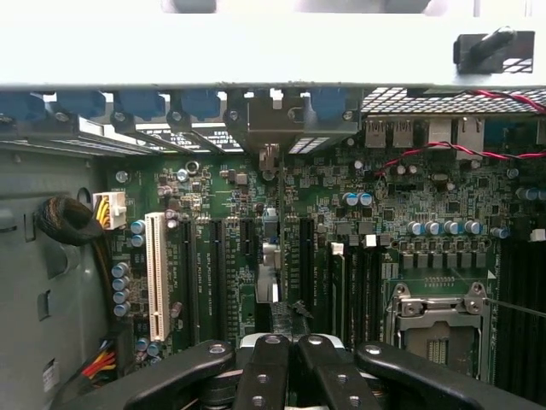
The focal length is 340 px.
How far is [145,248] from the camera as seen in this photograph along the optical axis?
23.1 centimetres

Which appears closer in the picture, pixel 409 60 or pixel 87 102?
pixel 409 60

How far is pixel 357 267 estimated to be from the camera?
9.11 inches

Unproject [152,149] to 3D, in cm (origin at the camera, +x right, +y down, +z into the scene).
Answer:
(-7.3, -3.6, 20.3)

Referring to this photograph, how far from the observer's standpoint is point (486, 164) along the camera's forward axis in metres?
0.232

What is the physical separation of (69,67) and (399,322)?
0.238 meters

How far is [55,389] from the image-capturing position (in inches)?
7.17

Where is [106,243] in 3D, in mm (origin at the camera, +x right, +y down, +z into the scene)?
(-112, 24, 226)

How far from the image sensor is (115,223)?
21.3 cm

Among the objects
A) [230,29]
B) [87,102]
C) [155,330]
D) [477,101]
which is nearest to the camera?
[230,29]

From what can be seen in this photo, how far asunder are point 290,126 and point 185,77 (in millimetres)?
48

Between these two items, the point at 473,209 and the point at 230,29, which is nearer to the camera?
the point at 230,29

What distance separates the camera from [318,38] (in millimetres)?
78

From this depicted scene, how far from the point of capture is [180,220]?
227mm

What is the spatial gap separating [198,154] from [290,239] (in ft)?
0.281

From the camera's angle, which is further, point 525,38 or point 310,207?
point 310,207

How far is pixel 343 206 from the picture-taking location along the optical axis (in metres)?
0.232

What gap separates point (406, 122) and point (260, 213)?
11.2 cm

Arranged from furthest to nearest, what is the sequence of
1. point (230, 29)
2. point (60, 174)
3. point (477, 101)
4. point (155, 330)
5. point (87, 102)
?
point (155, 330), point (60, 174), point (477, 101), point (87, 102), point (230, 29)

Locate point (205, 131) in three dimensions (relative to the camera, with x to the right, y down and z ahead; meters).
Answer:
(-0.027, -0.031, 0.134)

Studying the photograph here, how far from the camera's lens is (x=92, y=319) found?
0.723ft

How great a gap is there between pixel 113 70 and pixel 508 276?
10.75 inches

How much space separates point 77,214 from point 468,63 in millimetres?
194
